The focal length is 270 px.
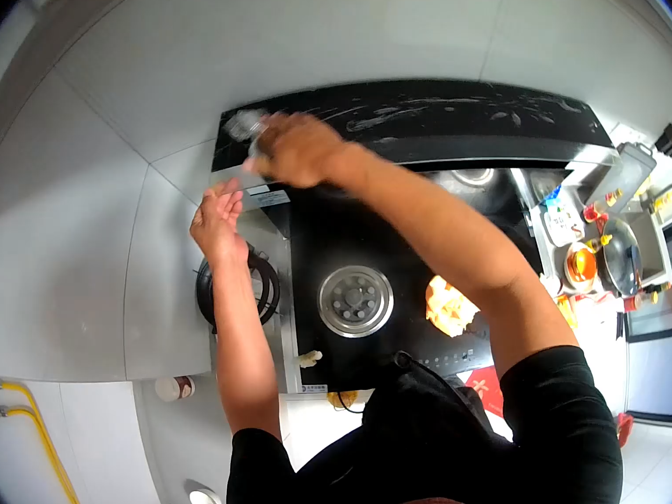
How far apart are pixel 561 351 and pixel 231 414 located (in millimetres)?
441

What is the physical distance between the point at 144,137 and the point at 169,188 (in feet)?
0.543

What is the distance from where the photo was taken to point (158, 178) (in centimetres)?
58.0

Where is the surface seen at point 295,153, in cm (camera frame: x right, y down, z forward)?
(-5.2, -12.5, 32.4)

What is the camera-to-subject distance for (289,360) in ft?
2.478

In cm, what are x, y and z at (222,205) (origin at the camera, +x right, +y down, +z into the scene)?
(-18.3, -7.7, 40.5)

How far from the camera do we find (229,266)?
1.201ft

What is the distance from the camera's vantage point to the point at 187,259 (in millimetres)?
709

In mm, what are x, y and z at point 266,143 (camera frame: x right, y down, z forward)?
(-103, -159, 365)

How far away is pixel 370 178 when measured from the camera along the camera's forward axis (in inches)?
11.11

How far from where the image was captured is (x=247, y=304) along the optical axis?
1.230 ft

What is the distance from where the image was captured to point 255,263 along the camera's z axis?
2.516ft

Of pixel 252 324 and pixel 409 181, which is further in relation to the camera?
pixel 252 324

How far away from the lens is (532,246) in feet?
2.539

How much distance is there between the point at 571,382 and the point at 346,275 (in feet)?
2.113

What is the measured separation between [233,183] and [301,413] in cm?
143.3

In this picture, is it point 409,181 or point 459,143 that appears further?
point 459,143

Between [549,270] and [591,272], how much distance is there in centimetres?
19.1

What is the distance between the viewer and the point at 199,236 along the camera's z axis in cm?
36.1

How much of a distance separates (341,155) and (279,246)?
609mm
